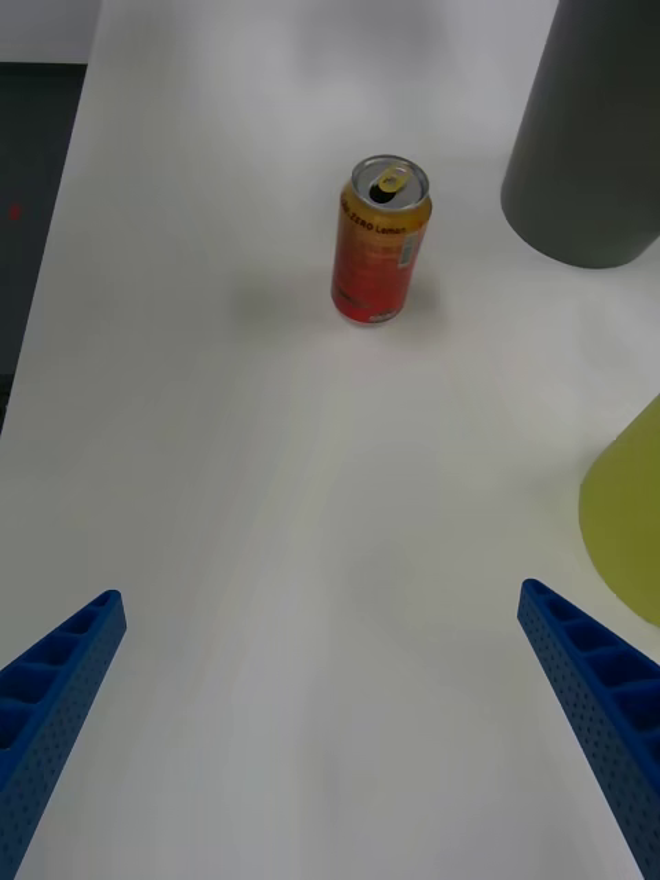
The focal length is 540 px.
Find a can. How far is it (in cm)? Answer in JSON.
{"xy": [378, 239], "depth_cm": 37.4}
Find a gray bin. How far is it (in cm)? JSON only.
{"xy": [591, 129], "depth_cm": 40.8}
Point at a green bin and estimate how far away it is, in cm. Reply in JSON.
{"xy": [624, 514], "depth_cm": 34.9}
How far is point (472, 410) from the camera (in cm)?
43.8
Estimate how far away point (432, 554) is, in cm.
38.5
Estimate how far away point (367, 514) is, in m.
0.394
